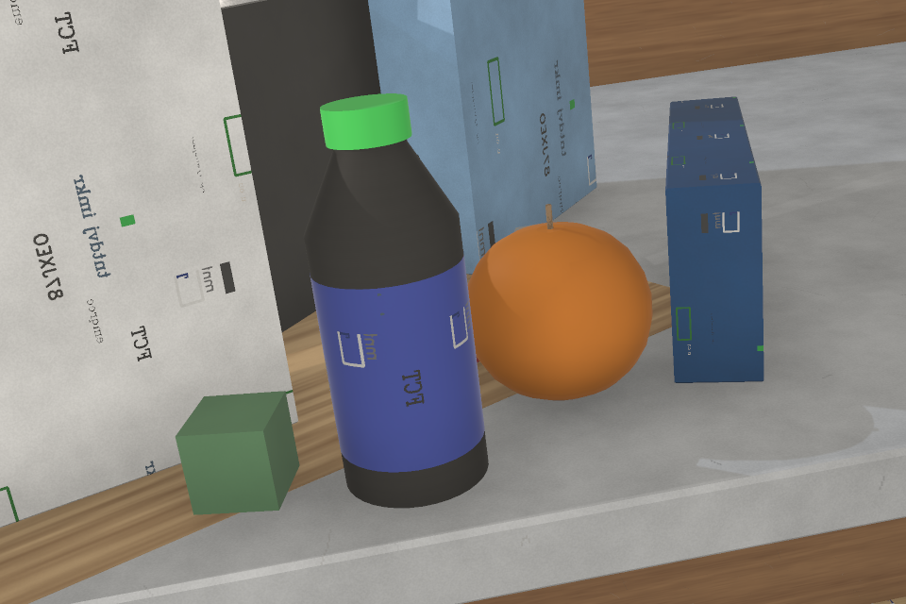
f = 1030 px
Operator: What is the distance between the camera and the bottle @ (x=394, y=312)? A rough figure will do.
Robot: approx. 35 cm
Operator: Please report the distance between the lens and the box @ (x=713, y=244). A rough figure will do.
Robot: approx. 42 cm
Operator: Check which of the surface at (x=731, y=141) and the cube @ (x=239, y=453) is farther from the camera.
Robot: the surface at (x=731, y=141)
